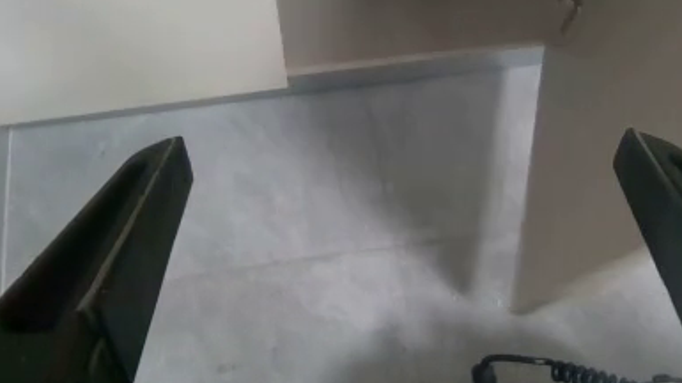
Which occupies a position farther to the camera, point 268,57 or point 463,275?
point 463,275

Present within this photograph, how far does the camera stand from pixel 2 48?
596mm

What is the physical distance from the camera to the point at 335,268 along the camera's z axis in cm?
79.8

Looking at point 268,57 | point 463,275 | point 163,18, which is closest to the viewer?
point 163,18

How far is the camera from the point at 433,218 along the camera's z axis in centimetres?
82.4

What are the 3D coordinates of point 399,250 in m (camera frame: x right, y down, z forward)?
(0.082, 0.082, 0.808)

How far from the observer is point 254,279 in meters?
0.79

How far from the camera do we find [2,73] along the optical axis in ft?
2.08

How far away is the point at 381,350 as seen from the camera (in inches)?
30.21

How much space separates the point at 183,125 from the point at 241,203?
0.479 ft

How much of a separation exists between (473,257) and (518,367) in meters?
0.23

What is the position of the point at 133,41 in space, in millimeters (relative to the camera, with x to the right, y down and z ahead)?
(-219, -159, 621)

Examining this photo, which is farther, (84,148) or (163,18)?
(84,148)

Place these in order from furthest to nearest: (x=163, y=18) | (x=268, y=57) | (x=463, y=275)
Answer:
(x=463, y=275) → (x=268, y=57) → (x=163, y=18)

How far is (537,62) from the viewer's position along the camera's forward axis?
885 millimetres

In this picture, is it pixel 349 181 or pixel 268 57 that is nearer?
pixel 268 57

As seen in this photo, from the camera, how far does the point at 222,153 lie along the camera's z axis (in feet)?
2.76

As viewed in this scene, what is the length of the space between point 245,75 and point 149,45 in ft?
0.42

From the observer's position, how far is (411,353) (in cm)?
76.7

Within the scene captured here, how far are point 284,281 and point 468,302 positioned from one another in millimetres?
252

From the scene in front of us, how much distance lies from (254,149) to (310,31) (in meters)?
0.19

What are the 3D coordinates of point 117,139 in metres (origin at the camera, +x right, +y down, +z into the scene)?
(-0.317, -0.075, 0.840)

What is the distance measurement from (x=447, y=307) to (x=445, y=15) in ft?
1.30
